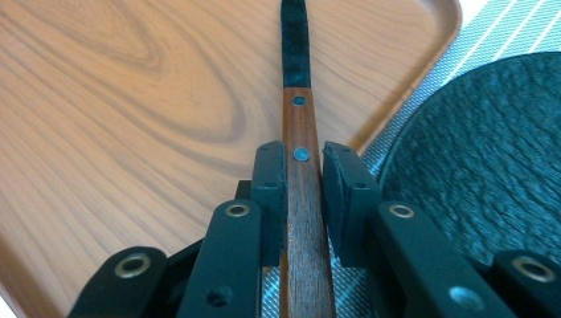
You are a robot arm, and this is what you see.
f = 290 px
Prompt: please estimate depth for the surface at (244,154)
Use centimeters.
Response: approximately 14.7cm

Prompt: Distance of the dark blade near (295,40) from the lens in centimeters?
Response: approximately 15.6cm

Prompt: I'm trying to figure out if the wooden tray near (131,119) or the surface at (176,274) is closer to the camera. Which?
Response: the surface at (176,274)

